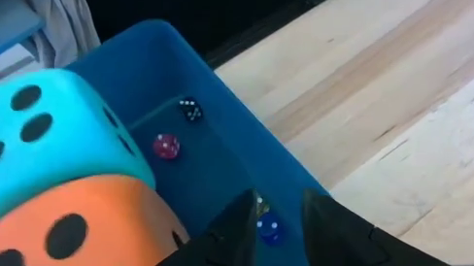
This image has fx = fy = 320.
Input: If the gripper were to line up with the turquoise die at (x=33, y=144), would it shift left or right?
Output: left
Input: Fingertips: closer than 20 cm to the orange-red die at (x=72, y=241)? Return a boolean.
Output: true
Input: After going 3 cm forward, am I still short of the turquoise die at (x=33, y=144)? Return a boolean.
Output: true
